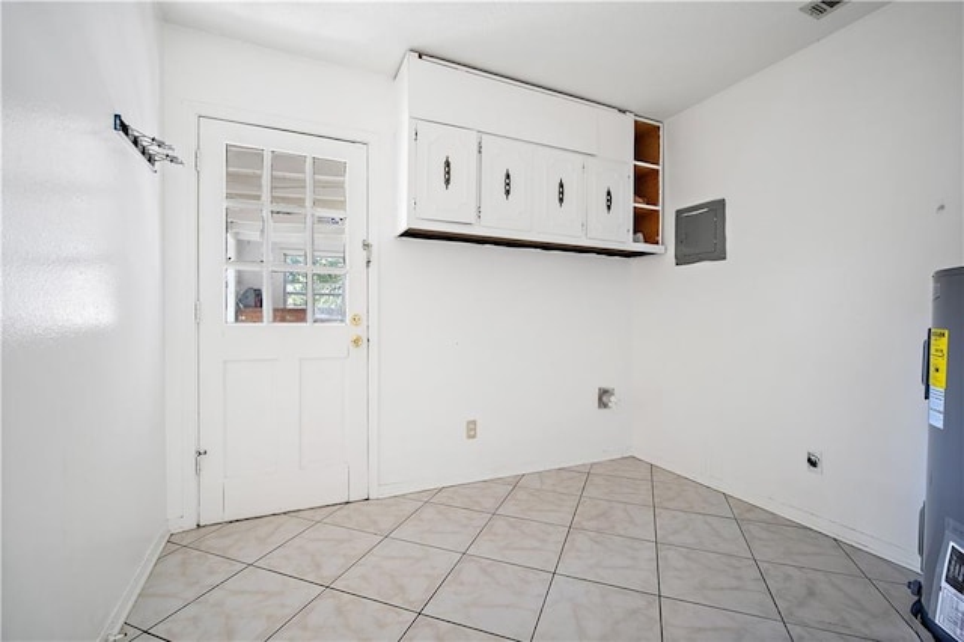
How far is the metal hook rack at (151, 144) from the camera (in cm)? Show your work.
Edge pixels: (114, 114), (183, 164)
Physical size ≈ 33.6 cm
Apparent size = √((183 - 114)² + (164 - 114)²) = 85 px
Focal length ≈ 440 px
Depth = focal length × physical size / apparent size = 440 × 33.6 / 85 = 173.9 cm
